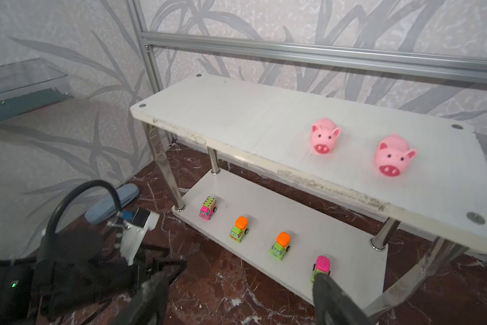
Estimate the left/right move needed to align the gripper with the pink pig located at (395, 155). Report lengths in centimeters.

right: 16.3 centimeters

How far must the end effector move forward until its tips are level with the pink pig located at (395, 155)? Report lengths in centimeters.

12.8 centimeters

